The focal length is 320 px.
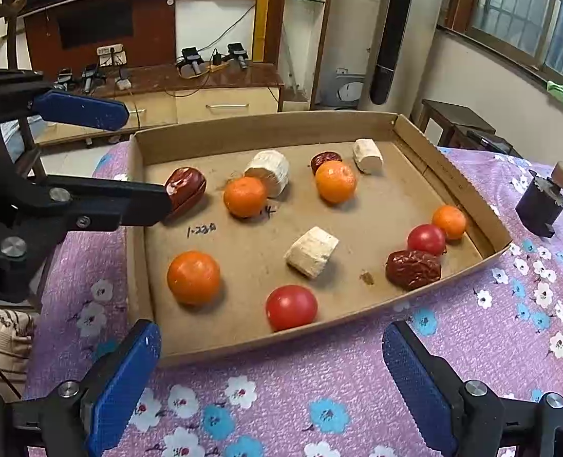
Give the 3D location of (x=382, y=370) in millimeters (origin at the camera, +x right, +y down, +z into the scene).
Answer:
(65, 91, 181)

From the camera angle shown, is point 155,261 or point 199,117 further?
point 199,117

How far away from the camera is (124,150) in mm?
309

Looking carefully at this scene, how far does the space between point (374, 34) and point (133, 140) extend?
1894mm

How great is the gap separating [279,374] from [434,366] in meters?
0.12

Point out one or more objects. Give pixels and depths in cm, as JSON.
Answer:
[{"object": "purple flowered bed", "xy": [363, 422], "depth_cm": 15.6}]

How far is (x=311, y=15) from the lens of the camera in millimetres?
1645

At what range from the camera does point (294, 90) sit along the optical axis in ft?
6.61

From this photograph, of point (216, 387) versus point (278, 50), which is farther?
point (278, 50)

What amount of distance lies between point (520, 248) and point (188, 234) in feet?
1.10

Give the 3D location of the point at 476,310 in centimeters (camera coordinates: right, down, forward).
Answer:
(16.3, 6.6, 22.0)

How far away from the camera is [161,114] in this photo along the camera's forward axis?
62.44 inches

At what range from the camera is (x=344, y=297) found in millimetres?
214

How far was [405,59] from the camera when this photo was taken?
1569 mm

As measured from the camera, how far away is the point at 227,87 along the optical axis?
1.56 metres

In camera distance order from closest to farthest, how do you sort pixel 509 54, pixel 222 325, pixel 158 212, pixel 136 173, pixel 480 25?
pixel 158 212 < pixel 222 325 < pixel 136 173 < pixel 509 54 < pixel 480 25

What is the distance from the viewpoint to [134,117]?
5.114 feet

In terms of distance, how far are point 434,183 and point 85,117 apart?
321mm
